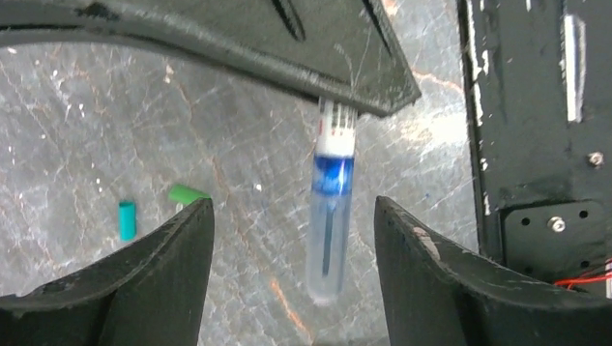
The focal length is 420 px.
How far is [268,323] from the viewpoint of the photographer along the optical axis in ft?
1.183

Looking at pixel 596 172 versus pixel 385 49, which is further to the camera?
pixel 596 172

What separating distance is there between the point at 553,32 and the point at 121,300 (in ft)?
1.018

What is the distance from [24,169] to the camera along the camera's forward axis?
1.107ft

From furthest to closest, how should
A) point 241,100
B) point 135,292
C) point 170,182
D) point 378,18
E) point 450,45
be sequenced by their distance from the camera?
point 170,182 → point 241,100 → point 450,45 → point 378,18 → point 135,292

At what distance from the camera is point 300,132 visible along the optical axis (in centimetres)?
31.2

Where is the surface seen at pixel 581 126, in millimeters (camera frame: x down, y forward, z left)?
(-33, 292, -192)

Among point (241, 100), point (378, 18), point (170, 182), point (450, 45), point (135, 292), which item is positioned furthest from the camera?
point (170, 182)

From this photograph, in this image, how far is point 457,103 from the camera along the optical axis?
0.976 ft

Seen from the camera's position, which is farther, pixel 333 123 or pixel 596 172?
pixel 596 172

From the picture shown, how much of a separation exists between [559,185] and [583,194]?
0.019m

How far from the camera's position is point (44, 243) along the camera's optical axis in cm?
35.6

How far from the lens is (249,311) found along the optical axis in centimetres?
35.9

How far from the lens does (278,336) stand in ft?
1.193

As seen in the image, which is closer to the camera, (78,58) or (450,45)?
(450,45)

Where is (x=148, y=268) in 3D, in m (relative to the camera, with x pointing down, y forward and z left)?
(0.020, 0.087, 0.033)

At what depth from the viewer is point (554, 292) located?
0.073m

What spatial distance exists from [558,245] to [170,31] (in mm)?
324

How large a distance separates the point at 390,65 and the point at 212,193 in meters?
0.243

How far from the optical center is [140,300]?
7.8 centimetres

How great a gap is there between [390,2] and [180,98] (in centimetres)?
16.7

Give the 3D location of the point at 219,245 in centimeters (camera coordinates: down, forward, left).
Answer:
(5.9, 34.3, 7.1)

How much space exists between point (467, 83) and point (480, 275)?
241 mm
